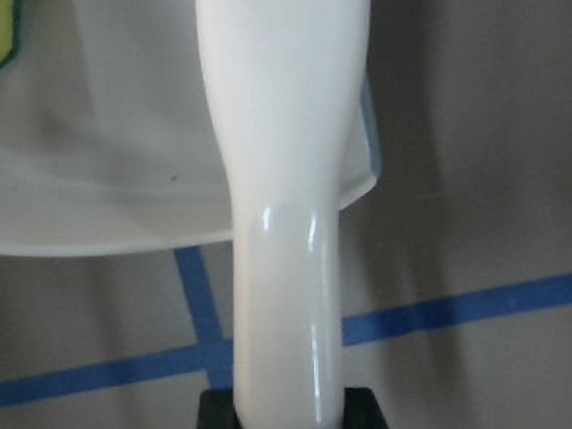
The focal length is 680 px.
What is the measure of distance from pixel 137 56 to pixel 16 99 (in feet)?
0.146

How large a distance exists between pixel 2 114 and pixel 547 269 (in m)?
0.186

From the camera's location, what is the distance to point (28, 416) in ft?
0.864

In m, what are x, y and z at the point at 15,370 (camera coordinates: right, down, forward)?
(-0.104, 0.060, 0.260)

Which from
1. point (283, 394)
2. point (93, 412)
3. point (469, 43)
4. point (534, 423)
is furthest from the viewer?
point (93, 412)

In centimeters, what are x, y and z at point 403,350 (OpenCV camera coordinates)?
(3.9, 4.6, 23.7)

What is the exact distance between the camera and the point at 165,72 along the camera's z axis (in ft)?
0.728

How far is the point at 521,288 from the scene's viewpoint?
22.6 centimetres

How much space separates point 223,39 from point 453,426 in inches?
6.13

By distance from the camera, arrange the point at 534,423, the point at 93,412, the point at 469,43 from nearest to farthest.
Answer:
1. the point at 469,43
2. the point at 534,423
3. the point at 93,412

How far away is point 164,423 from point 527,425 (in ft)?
0.415

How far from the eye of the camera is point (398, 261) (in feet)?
0.756

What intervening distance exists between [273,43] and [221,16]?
0.046 ft

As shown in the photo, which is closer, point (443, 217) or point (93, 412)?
point (443, 217)

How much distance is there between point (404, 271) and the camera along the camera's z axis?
9.09 inches

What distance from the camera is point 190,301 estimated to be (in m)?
0.244

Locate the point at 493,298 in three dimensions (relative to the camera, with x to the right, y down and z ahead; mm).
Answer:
(67, 27, 228)

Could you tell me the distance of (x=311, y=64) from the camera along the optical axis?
16.0cm

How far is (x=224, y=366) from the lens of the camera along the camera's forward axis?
24.8 cm

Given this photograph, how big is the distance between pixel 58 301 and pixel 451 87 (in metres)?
0.158

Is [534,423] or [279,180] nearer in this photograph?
[279,180]

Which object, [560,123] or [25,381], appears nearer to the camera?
[560,123]

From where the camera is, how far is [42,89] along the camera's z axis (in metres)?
0.226
